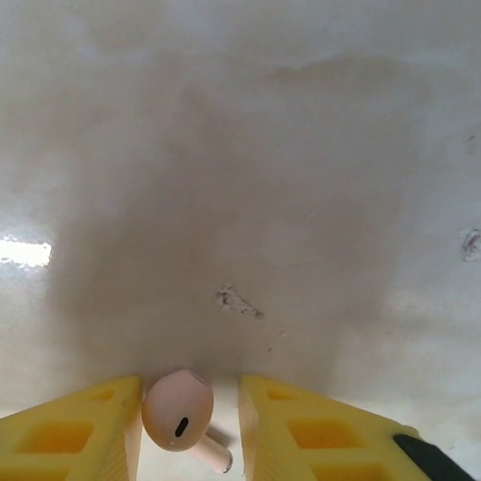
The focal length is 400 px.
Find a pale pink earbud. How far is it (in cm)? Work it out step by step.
Pixel: (179, 403)
Edge pixels: (150, 437), (210, 419)
Size in the image = √((210 − 150)² + (437 − 419)²) = 63 px
Actual size ≈ 1.3 cm
Distance from the camera = focal length × actual size / size in the image = 400 × 1.3 / 63 = 8.3 cm
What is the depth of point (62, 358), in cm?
8.7
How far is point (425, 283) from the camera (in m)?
0.083
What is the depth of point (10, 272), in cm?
7.8
